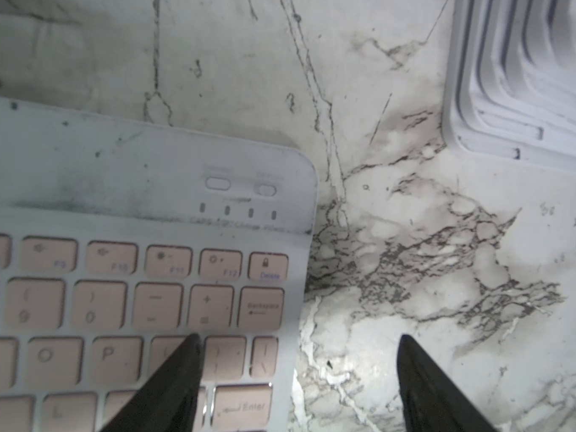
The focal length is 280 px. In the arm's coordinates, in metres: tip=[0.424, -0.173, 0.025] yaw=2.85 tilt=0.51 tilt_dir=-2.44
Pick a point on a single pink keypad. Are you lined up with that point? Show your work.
Single pink keypad: pixel (77, 280)
Where the gripper would land: (283, 330)
Error right in the picture ≈ -0.064 m
Error up in the picture ≈ 0.025 m
Picture right, in the arm's axes = (cos(yaw), sin(yaw)) = (cos(2.85), sin(2.85)) = (-0.958, 0.287)
Picture up, in the arm's axes = (-sin(yaw), cos(yaw)) = (-0.287, -0.958)
Move = error right × picture right + error up × picture up = -0.064 × (-0.958, 0.287) + 0.025 × (-0.287, -0.958) = (0.054, -0.042) m
New position = tip + move = (0.424, -0.173) + (0.054, -0.042) = (0.478, -0.215) m
Distance to move = √(0.054² + (-0.042)²) = 0.068 m
Lined up (within 0.02 m)? 0.068 ≥ 0.02, so no
